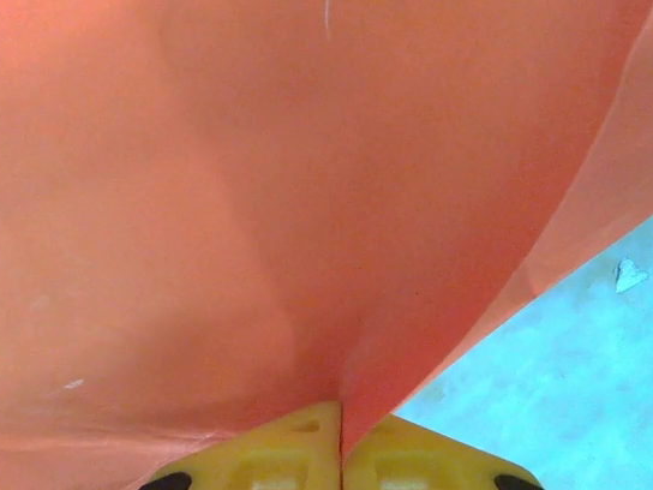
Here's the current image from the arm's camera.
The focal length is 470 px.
(1) Which has the larger distance to the camera, point <489, 260> or point <30, 67>? Answer in a sentence.
Solution: Looking at point <489, 260> and point <30, 67>, the one further back is point <489, 260>.
(2) what depth is point <279, 326> at
No need to be exact. Answer in a sentence.
Solution: The image puts point <279, 326> at a depth of 13 cm.
(3) the depth at point <30, 408>? No need to be exact. Answer in a sentence.
Solution: The camera sees point <30, 408> at a depth of 12 cm.
(4) Please report the distance between the lens and point <210, 485>. No need to be exact. Answer in a sentence.
Solution: Looking through the camera, point <210, 485> is about 6 cm away.
(5) Measure the straight-line distance from point <210, 485> to point <489, 260>. No need to be exact. Answer in a sentence.
Solution: The 3D distance between point <210, 485> and point <489, 260> comes to 12 cm.
(6) Based on this photo, what's the distance between point <437, 219> and point <279, 326>? No need to be exact. Answer in a sentence.
Solution: A string stretched from point <437, 219> to point <279, 326> would measure 6 cm.
